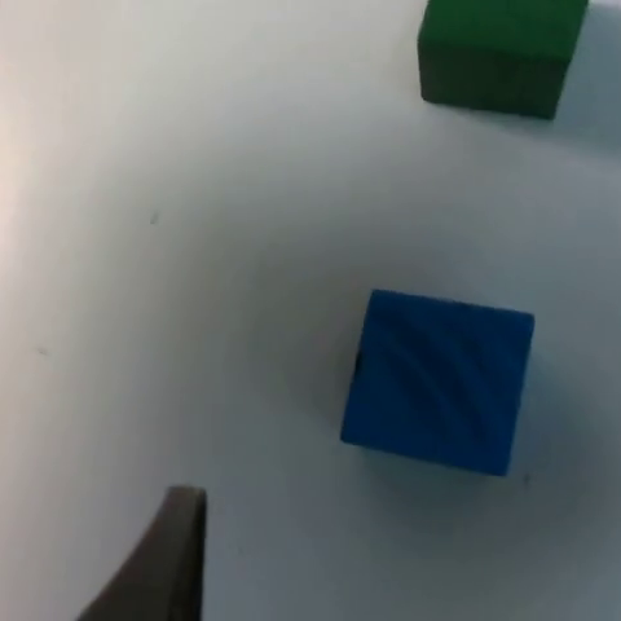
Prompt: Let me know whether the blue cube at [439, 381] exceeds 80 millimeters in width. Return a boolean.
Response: false

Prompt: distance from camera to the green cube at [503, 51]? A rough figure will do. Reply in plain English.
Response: The green cube at [503, 51] sits about 256 millimeters away.

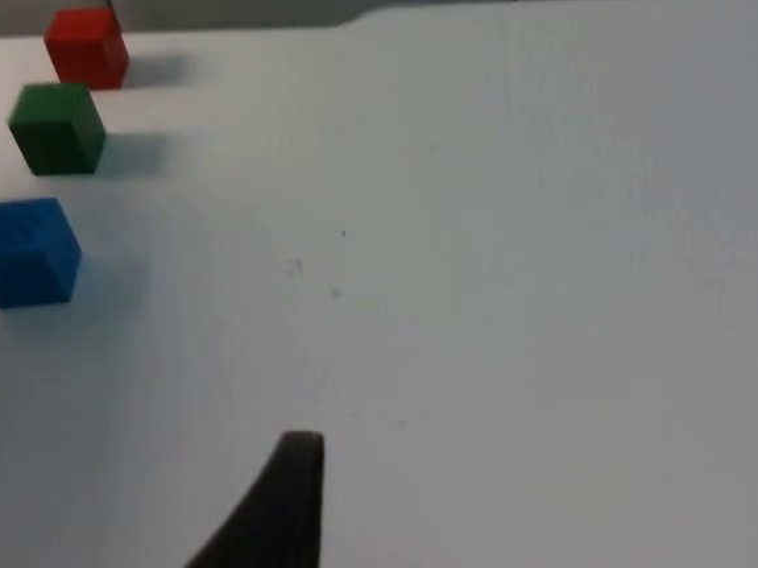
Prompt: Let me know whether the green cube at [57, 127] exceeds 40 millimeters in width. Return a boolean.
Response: true

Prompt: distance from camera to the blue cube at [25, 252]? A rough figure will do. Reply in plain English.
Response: The blue cube at [25, 252] sits about 512 millimeters away.

